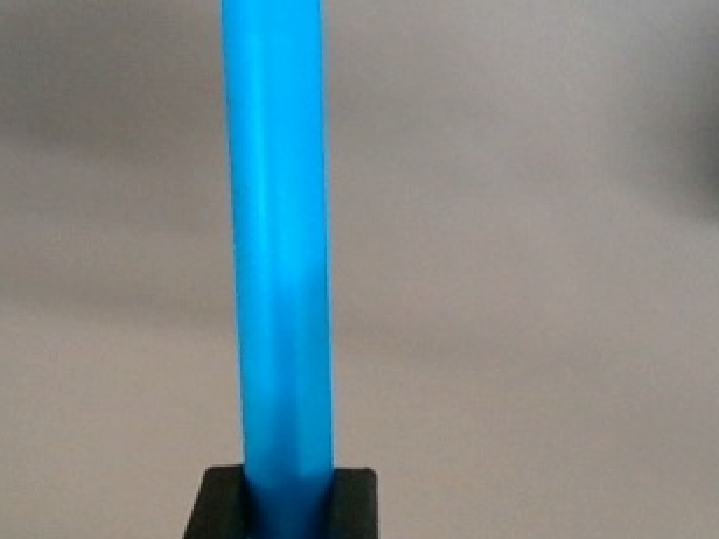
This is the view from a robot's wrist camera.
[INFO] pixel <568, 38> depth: 29.2 cm.
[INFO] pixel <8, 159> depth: 32.4 cm.
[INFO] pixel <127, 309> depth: 36.1 cm.
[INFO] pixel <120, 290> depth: 35.6 cm.
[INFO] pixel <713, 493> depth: 41.2 cm.
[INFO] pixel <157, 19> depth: 29.2 cm.
